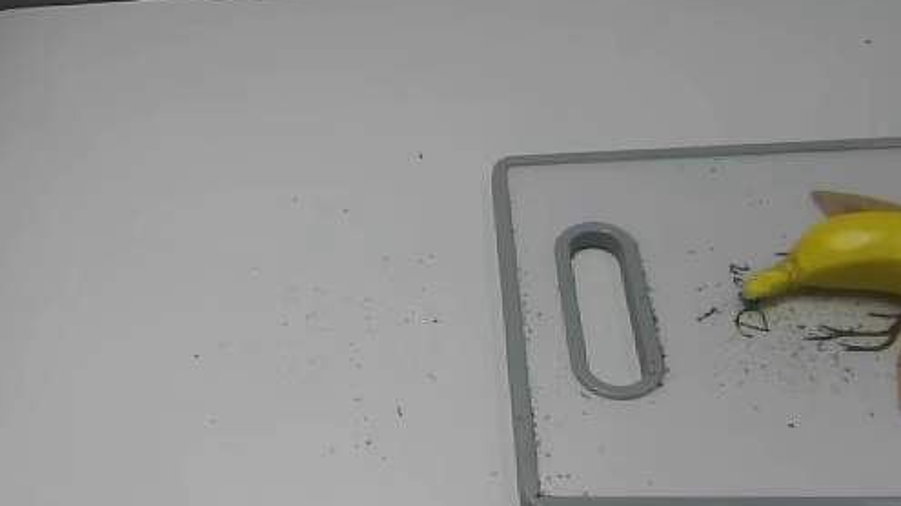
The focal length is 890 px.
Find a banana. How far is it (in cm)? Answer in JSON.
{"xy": [863, 252], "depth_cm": 40.1}
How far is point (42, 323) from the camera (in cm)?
46.8
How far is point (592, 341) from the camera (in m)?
0.421
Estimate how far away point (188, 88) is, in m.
0.585
